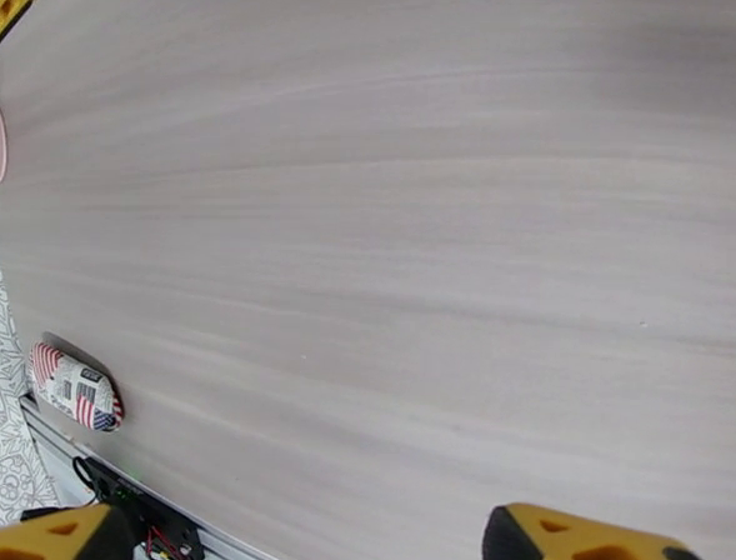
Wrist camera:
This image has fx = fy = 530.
(1) Which is the more distant of the point at (153, 390) and the point at (686, 221)?
Solution: The point at (153, 390).
(2) For this image, determine the depth of the point at (542, 121).
Solution: Around 7.5 inches.
(3) Estimate the camera's range to the point at (368, 469).
Solution: Around 11.5 inches.
(4) Is the point at (188, 338) less than 30 inches away from where the picture was taken?
Solution: Yes.
(5) What distance separates the point at (506, 399) from the camera?
Solution: Around 9.2 inches.
(6) What depth does the camera see the point at (105, 319) at?
Solution: Around 15.9 inches.
(7) Could you tell me how far apart the point at (368, 469) and the point at (506, 399) really are?
Solution: Around 4.0 inches.
